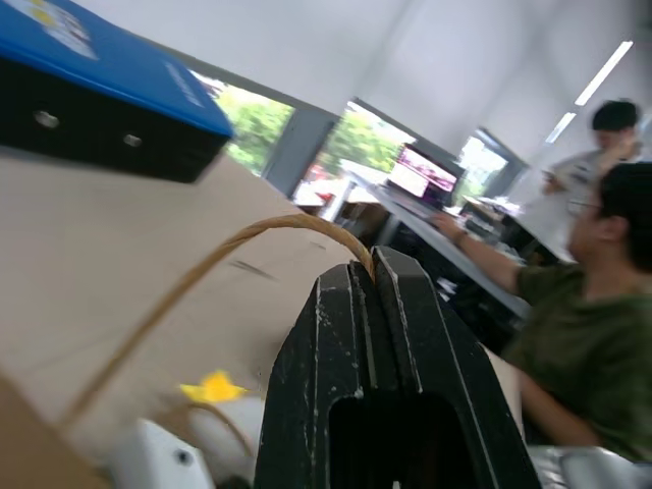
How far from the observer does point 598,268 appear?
0.85 m

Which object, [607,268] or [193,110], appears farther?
[607,268]

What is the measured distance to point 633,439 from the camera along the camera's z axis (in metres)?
0.78

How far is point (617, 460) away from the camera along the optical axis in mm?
256

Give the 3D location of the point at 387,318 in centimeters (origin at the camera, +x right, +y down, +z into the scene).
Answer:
(1.0, 1.3, 7.0)

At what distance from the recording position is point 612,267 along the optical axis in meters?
0.83

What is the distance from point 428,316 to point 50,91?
42.0 cm

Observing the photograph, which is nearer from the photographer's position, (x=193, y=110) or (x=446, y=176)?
(x=193, y=110)

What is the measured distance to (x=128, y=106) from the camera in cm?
41.3

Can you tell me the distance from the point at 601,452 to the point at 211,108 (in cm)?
55.1

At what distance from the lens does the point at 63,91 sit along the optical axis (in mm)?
362

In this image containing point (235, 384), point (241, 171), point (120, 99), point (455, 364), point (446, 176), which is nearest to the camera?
point (455, 364)

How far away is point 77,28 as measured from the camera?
0.42 metres

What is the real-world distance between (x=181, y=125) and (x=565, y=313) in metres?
0.86

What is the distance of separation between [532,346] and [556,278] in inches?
7.06

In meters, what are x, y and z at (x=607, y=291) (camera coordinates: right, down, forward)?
(0.591, 0.101, 0.841)

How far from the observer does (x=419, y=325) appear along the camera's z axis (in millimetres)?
65
